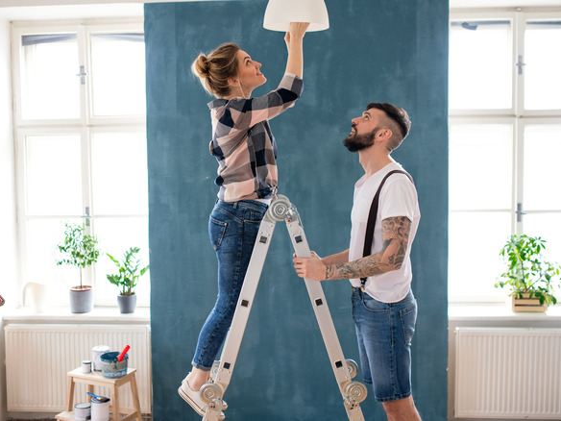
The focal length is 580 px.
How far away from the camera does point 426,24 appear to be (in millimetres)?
3448

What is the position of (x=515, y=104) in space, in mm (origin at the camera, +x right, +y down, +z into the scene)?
(1625, -735, 4031)

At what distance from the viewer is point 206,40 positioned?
3481 mm

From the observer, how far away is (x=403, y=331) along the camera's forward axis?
2397 millimetres

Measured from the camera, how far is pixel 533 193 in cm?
412

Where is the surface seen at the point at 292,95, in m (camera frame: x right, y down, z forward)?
(0.05, -0.46, 2.31)

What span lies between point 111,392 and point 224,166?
2.07 m

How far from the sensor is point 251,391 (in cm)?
358

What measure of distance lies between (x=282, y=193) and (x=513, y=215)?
1712 mm

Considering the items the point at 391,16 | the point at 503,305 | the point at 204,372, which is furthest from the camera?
the point at 503,305

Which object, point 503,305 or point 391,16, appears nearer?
point 391,16

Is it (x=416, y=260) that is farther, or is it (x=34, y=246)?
(x=34, y=246)

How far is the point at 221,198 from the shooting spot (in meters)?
2.48

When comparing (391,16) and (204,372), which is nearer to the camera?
(204,372)

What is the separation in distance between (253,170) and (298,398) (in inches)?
69.9

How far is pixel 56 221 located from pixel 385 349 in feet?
9.09

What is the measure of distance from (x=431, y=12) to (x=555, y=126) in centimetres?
133

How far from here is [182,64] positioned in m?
3.49

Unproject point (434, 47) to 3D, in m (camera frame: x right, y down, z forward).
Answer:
(0.92, -0.97, 3.46)

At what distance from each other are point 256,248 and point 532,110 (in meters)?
2.67

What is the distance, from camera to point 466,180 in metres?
4.11

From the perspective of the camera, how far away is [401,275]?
95.0 inches

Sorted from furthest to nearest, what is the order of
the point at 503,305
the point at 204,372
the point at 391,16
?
the point at 503,305
the point at 391,16
the point at 204,372
